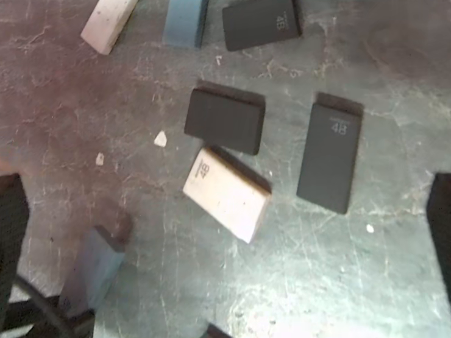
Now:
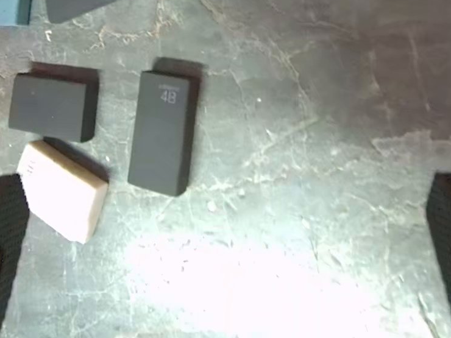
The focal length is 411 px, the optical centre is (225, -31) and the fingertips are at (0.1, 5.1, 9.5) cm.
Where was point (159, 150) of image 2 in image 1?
[330, 173]
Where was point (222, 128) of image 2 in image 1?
[382, 162]
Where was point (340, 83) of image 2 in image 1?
out of view
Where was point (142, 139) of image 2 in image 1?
[313, 161]
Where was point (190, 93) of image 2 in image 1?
[357, 128]
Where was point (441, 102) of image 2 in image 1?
out of view
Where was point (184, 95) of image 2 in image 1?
[353, 130]
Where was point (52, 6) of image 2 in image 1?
[230, 37]
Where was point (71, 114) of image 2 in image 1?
[244, 130]
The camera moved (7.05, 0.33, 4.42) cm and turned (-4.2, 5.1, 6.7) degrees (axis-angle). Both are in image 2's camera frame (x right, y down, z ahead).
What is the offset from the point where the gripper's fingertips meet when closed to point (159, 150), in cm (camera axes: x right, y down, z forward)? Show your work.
In image 1: (330, 173)
Lens distortion: small
With the camera's turn undone = (330, 173) rotated by (4.2, -5.1, -6.7) degrees = (309, 122)
Parallax in x = 309 - 159 = 150 px
Pixels from centre = 309 - 225 = 84 px
Depth = (focal length · move right - pixels from centre · move ahead) / parallax = (411 · 7.05 - 84 · 4.42) / 150 = (2897.55 - 371.28) / 150 = 2526.27 / 150 = 16.8 cm
Right of the camera ≈ -2.7 cm
Down from the camera ≈ 7.0 cm
From the fingertips = (right, down, depth) - fingertips = (-2.7, 7.0, 16.8) - (0.1, 5.1, 9.5) = (-2.8, 1.9, 7.3) cm
Between the fingers? no
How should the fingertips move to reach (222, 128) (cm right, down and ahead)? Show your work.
In image 1: (382, 162)
Lens distortion: small
With the camera's turn undone = (382, 162) rotated by (4.2, -5.1, -6.7) degrees = (356, 105)
Parallax in x = 356 - 222 = 134 px
Pixels from centre = 356 - 225 = 131 px
Depth = (focal length · move right - pixels from centre · move ahead) / parallax = (411 · 7.05 - 131 · 4.42) / 134 = (2897.55 - 579.02) / 134 = 2318.53 / 134 = 17.3 cm
Right of the camera ≈ -0.1 cm
Down from the camera ≈ 6.2 cm
From the fingertips = (right, down, depth) - fingertips = (-0.1, 6.2, 17.3) - (0.1, 5.1, 9.5) = (-0.2, 1.1, 7.8) cm
Between the fingers? no
